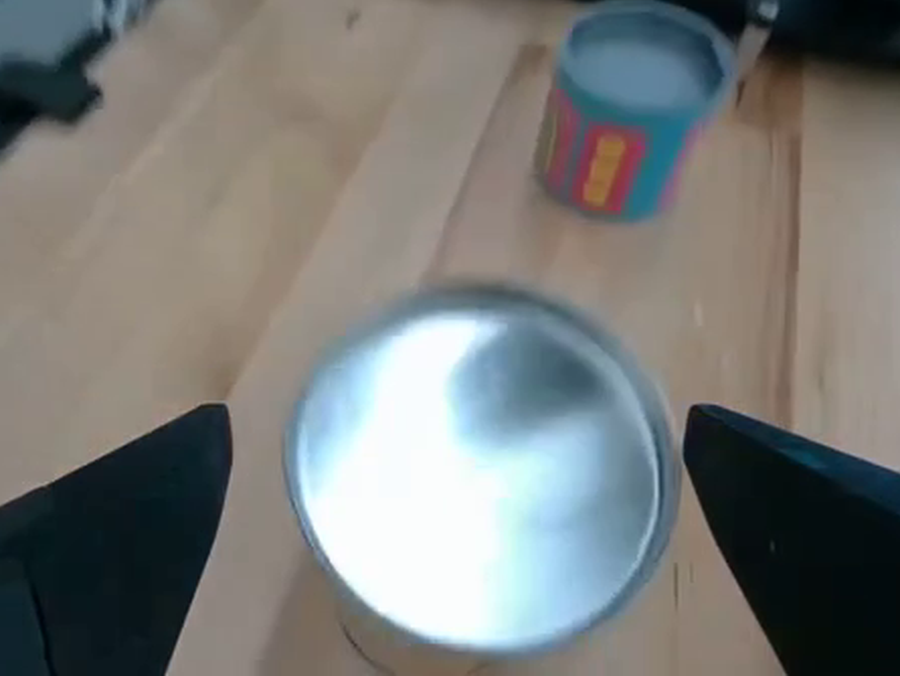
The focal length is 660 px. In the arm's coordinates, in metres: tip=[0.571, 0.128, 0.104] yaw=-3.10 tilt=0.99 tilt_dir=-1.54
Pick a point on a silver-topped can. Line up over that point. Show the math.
Silver-topped can: pixel (476, 478)
Spot straight below the gripper: (463, 461)
Gap right in the image ~ 0.002 m
Gap up in the image ~ -0.003 m
Image right, in the arm's axes = (cos(yaw), sin(yaw)) = (cos(-3.10), sin(-3.10)) = (-0.999, -0.042)
Image up, in the arm's axes = (-sin(yaw), cos(yaw)) = (0.042, -0.999)
Move = gap right * image right + gap up * image up = 0.002 * (-0.999, -0.042) + (-0.003) * (0.042, -0.999) = (-0.002, 0.003) m
Goal = tip + move = (0.571, 0.128) + (-0.002, 0.003) = (0.569, 0.131) m
Distance to move = sqrt((-0.002)**2 + 0.003**2) = 0.004 m
Already lined up (within 0.02 m)? 0.004 < 0.02, so yes
